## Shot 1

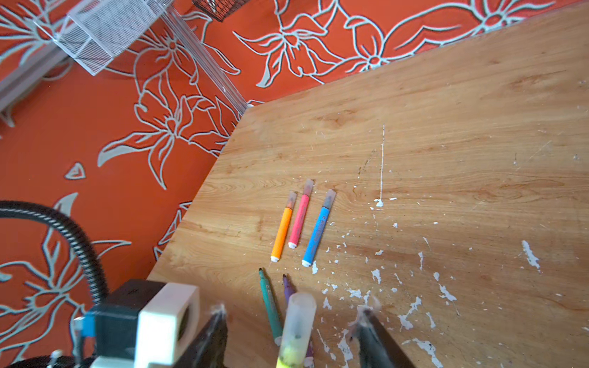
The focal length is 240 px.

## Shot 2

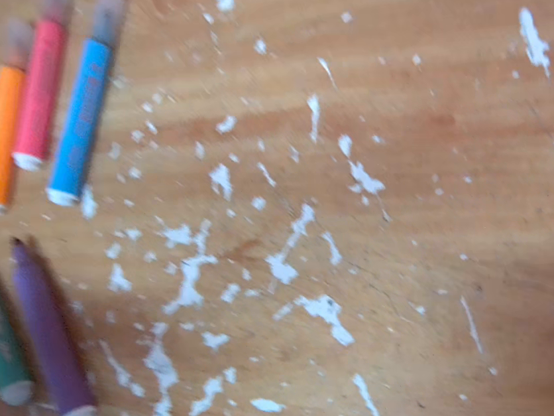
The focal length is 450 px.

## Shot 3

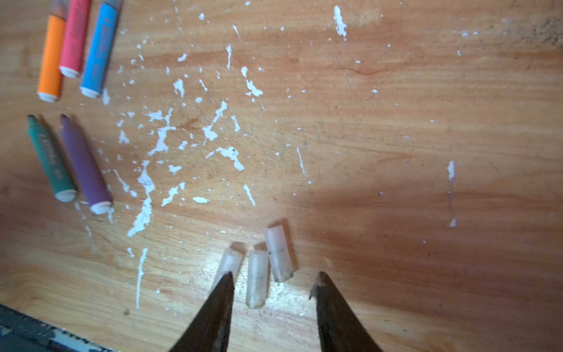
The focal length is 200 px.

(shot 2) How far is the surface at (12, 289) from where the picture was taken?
30.2cm
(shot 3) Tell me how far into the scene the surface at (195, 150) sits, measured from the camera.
18.7cm
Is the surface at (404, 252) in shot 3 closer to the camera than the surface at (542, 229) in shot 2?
Yes
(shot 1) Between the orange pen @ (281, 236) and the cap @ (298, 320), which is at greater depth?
The orange pen
